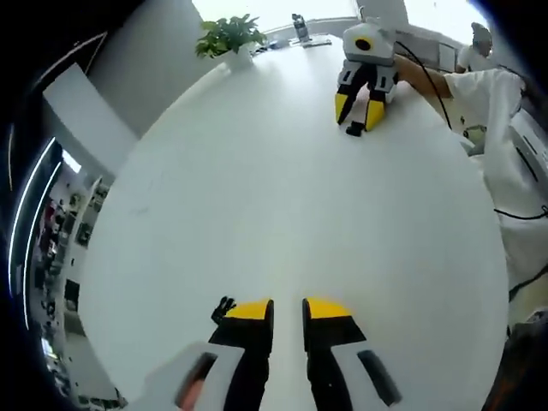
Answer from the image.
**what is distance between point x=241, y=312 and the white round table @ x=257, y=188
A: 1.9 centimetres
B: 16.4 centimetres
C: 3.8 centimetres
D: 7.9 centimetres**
B

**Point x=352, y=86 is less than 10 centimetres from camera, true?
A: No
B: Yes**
A

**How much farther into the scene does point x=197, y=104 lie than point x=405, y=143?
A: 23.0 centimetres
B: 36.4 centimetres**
B

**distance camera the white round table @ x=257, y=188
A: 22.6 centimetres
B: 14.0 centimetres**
A

